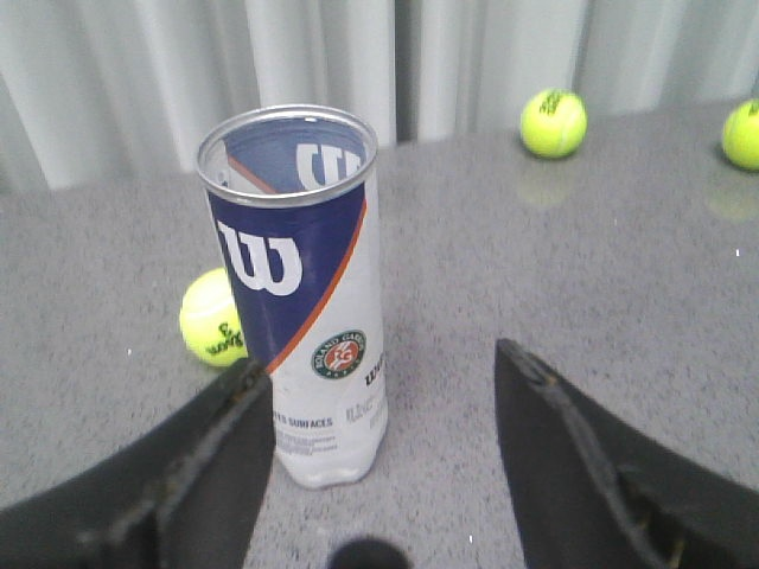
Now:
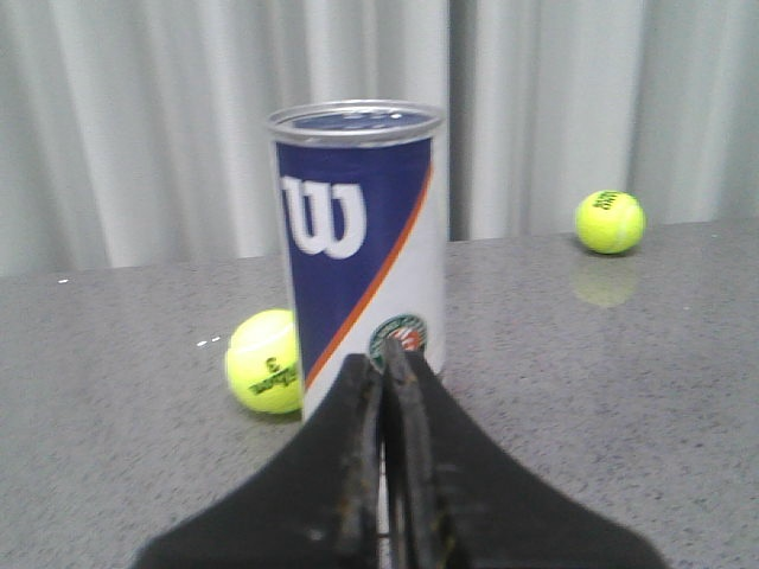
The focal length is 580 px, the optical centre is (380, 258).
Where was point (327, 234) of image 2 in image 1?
[266, 276]
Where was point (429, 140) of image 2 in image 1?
[363, 184]
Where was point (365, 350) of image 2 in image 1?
[309, 363]
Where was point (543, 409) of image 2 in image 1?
[478, 343]
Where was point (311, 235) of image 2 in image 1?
[251, 274]
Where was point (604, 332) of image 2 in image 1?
[537, 254]
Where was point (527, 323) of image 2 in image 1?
[467, 246]
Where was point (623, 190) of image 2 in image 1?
[570, 84]
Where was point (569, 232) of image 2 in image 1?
[515, 129]
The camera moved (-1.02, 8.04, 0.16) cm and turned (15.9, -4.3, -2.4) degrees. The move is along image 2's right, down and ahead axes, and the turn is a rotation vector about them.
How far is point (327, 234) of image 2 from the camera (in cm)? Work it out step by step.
In image 1: (266, 276)
Lens distortion: small
Without the rotation = (266, 276) rotated by (-15.9, 4.3, 2.4) degrees = (302, 437)
Shift in y = 437 - 234 = 203 px
Pixels from centre = 437 - 258 = 179 px
Depth = (focal length * move down - pixels from centre * move ahead) / shift = (580 * 8.04 - 179 * 0.16) / 203 = (4663.2 - 28.64) / 203 = 4634.56 / 203 = 22.8 cm
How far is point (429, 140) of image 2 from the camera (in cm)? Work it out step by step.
In image 1: (363, 184)
Lens distortion: small
Without the rotation = (363, 184) rotated by (-15.9, 4.3, 2.4) degrees = (407, 346)
Shift in y = 346 - 140 = 206 px
Pixels from centre = 346 - 258 = 88 px
Depth = (focal length * move down - pixels from centre * move ahead) / shift = (580 * 8.04 - 88 * 0.16) / 206 = (4663.2 - 14.08) / 206 = 4649.12 / 206 = 22.6 cm
